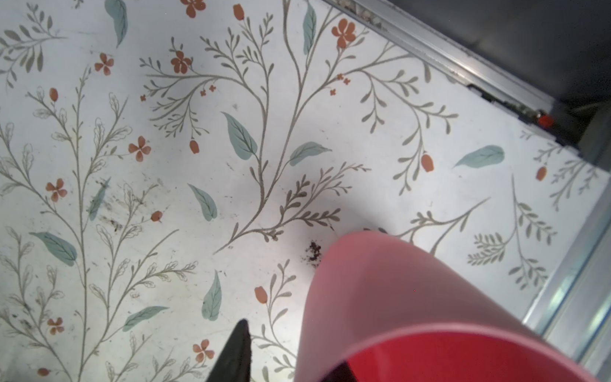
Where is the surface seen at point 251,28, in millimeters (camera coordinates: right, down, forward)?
(-35, -96, 155)

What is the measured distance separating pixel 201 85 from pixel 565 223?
0.808ft

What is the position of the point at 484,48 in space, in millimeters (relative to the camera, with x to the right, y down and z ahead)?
(134, -101, 202)

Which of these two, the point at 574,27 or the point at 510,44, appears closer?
the point at 574,27

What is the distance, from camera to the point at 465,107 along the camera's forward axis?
6.56 inches

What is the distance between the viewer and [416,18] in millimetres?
204

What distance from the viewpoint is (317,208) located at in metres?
0.164

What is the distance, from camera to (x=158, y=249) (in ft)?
0.522

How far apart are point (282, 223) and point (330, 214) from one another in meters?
0.032

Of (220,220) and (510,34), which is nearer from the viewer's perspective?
(220,220)

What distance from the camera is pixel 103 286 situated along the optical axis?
158 mm

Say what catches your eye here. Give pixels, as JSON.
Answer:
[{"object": "aluminium rail", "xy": [593, 244]}]

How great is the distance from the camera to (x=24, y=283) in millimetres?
154

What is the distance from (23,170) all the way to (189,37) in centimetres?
14.0

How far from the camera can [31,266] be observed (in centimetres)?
15.4

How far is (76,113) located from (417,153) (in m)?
0.223

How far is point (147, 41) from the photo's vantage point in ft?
0.495
